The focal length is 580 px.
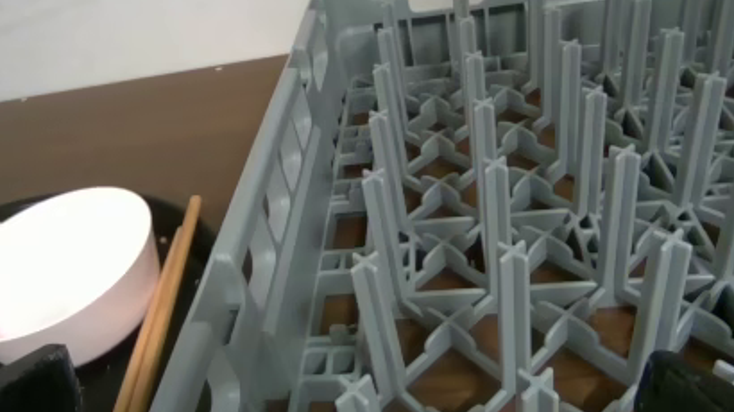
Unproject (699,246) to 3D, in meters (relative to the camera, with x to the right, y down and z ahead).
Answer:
(0.168, 0.020, 0.301)

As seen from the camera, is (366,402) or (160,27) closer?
(366,402)

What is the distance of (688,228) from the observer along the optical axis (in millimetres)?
312

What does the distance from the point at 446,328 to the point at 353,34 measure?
0.292 metres

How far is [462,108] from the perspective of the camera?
443 millimetres

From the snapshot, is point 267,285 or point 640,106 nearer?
point 267,285

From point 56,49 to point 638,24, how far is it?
581 mm

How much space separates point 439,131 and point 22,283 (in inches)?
11.41

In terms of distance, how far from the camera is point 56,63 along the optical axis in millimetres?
634

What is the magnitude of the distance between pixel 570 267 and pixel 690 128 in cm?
9.3

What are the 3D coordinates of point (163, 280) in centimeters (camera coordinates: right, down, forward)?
(-11.8, 4.3, 33.8)

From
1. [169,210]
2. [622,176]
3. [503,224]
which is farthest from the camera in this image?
[169,210]

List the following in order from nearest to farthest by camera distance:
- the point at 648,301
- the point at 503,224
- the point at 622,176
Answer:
1. the point at 648,301
2. the point at 622,176
3. the point at 503,224

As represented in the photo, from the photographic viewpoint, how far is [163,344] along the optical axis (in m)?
0.309

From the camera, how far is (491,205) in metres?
0.264

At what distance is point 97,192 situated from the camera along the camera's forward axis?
0.368 metres

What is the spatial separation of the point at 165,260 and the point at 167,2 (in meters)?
0.339

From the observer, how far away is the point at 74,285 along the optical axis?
0.372m

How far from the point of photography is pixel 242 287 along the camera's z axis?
0.226 m

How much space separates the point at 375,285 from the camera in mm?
220

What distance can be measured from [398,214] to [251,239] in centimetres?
11.1

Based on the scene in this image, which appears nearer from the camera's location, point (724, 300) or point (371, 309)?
point (371, 309)

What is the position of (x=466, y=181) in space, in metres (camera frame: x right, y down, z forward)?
(0.063, -0.016, 0.372)
